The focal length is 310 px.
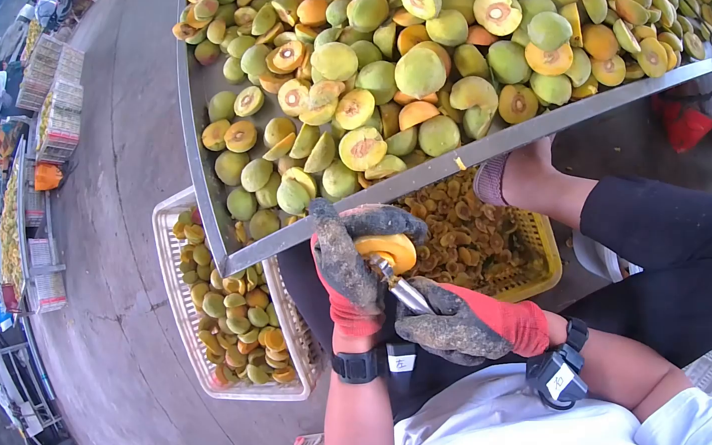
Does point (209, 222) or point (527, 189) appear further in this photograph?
point (209, 222)

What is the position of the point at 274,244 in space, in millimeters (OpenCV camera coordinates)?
(-110, 29, 404)

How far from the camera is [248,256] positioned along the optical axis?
0.418 metres

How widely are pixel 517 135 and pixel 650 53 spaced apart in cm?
27.4

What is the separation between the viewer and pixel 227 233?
1.506 ft

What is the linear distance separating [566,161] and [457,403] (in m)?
0.711

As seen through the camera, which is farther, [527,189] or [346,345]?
[527,189]

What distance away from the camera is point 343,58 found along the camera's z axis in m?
0.329

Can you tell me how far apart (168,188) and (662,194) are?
4.521 ft

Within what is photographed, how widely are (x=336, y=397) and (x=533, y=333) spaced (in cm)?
21.7

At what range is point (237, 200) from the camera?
17.98 inches

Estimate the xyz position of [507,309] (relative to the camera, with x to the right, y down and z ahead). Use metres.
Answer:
(0.137, 0.082, 0.250)

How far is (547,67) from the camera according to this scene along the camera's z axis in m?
0.287

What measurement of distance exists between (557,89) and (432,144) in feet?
0.607

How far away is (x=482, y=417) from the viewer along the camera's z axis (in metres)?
0.264

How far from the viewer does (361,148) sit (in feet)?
1.168

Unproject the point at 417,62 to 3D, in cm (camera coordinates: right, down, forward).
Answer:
(6.2, -17.8, 30.3)

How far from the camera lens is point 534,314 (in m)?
0.242

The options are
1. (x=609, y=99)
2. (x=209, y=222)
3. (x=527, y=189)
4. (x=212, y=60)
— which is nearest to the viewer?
(x=609, y=99)

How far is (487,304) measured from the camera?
0.844ft

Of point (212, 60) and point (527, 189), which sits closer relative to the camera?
point (527, 189)

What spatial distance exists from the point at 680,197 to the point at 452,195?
1.639 feet

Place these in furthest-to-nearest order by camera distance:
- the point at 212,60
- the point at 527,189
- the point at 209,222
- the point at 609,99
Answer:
the point at 212,60 > the point at 209,222 > the point at 527,189 > the point at 609,99
